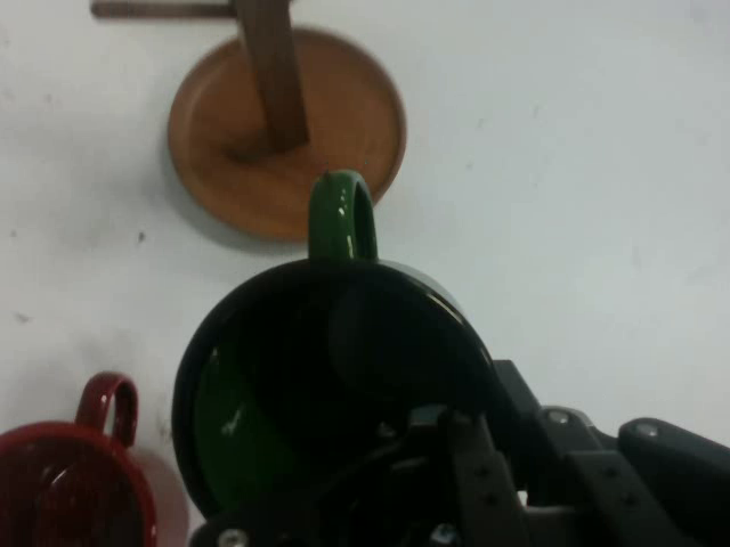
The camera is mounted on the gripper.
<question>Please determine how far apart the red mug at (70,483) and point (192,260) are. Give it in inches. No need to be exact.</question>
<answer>around 6 inches</answer>
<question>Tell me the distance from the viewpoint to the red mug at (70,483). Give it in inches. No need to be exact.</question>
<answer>around 15 inches</answer>
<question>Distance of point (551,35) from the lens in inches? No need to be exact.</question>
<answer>around 19 inches</answer>
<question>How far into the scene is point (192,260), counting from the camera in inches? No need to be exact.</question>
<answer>around 17 inches</answer>
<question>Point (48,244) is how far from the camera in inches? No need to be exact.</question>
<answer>around 17 inches</answer>
